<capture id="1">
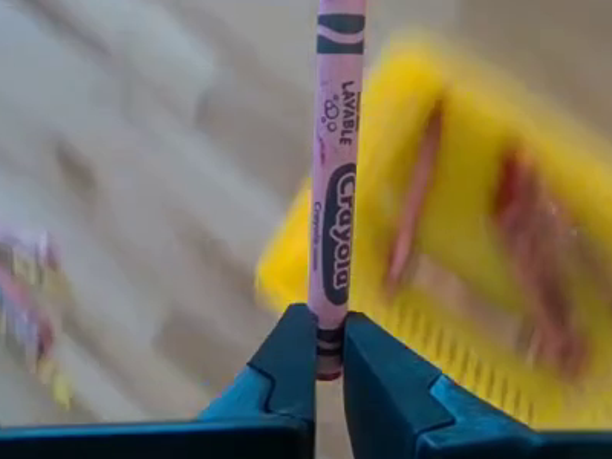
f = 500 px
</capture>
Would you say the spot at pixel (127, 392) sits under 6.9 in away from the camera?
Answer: no
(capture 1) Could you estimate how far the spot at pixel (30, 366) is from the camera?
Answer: 14.2 in
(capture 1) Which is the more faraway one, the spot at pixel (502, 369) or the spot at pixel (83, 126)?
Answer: the spot at pixel (83, 126)
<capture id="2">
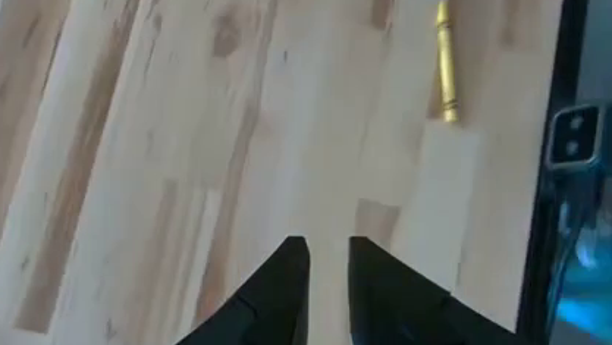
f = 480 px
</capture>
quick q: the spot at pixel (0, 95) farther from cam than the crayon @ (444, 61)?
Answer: no
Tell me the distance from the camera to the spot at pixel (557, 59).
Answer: 14.9 in
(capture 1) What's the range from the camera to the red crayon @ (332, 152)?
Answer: 3.5 in
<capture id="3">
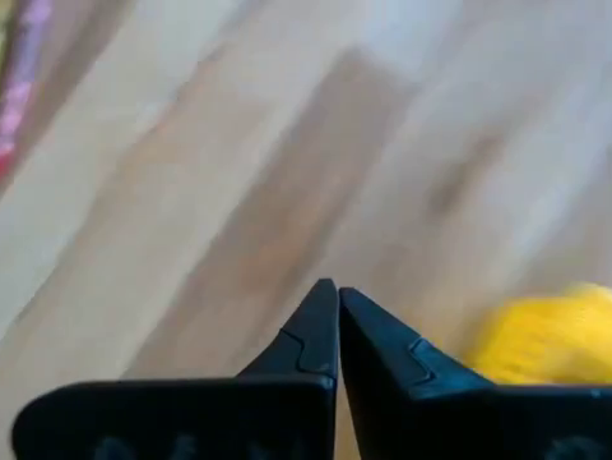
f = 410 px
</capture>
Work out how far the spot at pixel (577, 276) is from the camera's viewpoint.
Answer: 7.9 in
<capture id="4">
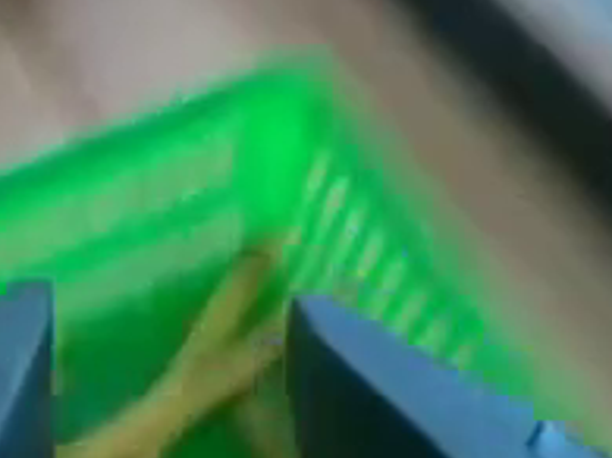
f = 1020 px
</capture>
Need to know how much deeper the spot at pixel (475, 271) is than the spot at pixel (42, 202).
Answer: 2.4 in
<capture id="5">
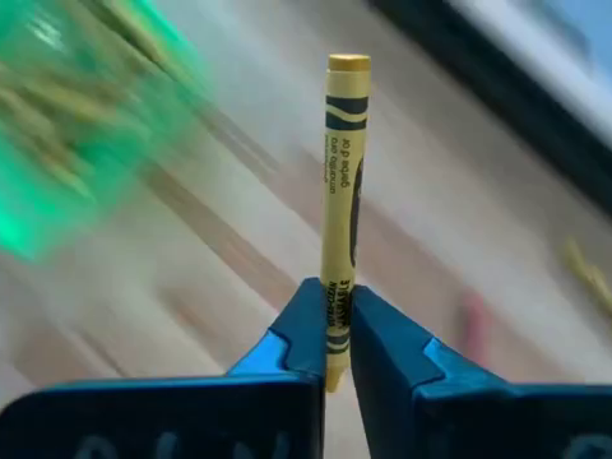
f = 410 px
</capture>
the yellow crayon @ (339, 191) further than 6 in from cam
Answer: no
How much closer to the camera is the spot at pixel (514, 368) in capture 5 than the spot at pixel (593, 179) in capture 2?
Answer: 4.9 in
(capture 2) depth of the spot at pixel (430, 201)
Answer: 13.7 in
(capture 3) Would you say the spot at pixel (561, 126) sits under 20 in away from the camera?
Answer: yes
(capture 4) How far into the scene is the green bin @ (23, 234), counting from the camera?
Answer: 7.9 in
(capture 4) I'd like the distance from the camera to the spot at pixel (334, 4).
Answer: 11.8 in
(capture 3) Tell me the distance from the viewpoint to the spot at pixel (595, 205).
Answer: 7.9 in
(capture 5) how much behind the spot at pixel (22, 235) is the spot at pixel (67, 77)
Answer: 1.0 in
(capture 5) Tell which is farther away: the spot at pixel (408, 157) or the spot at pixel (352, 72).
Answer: the spot at pixel (408, 157)
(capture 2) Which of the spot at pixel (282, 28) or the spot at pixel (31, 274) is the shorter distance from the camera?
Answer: the spot at pixel (31, 274)
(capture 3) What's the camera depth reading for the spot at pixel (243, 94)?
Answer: 7.4 in
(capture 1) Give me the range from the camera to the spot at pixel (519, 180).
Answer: 8.1 in
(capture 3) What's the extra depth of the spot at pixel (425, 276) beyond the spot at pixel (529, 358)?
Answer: 1.7 in
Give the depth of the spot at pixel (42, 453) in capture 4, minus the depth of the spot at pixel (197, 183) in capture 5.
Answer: -4.9 in
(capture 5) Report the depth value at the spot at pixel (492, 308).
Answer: 7.8 in
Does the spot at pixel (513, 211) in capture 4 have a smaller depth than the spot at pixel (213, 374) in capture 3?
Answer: no
